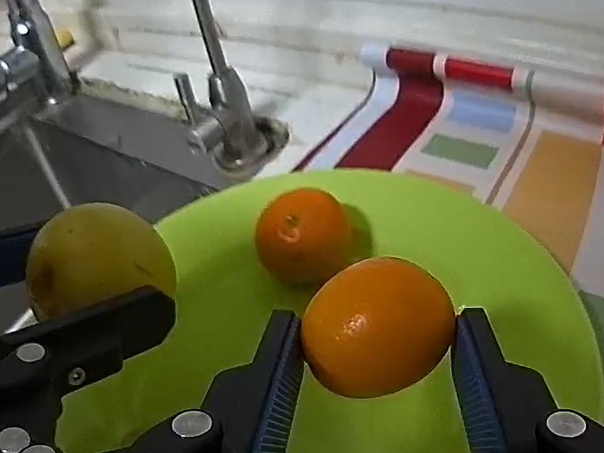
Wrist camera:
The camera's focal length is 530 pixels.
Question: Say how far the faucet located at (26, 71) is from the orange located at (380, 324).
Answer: 484 mm.

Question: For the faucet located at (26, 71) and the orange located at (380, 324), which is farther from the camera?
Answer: The faucet.

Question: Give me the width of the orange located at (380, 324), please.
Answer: 33 mm.

